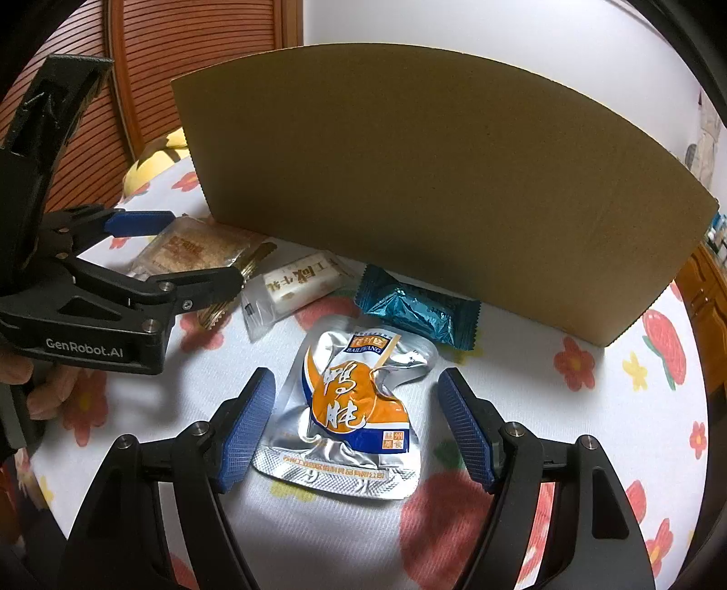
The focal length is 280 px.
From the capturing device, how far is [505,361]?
0.127 metres

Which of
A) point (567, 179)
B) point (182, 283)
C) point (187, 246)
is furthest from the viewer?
point (187, 246)

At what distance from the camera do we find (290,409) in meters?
0.110

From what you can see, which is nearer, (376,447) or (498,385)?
(376,447)

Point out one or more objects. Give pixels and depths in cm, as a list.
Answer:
- teal wrapped candy [418, 313]: 12.6 cm
- tall cardboard box [432, 182]: 10.7 cm
- white wrapped bar [300, 282]: 13.9 cm
- sesame candy pack [191, 250]: 14.9 cm

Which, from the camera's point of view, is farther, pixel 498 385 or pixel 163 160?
pixel 163 160

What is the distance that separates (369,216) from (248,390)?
0.098 m

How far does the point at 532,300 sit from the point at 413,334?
0.070 m

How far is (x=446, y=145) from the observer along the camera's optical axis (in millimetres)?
91

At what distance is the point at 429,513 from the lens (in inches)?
3.32

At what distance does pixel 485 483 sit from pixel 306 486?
6.8 centimetres

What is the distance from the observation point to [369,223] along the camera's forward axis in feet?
0.460

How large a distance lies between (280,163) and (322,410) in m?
0.121

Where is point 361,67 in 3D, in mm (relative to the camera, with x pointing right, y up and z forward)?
(2, 87, 77)

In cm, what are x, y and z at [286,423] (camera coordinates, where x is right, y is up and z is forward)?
(-2.8, -5.0, 10.4)

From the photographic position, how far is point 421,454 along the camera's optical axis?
101mm

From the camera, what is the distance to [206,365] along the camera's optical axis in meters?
0.125

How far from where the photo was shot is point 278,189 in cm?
14.6
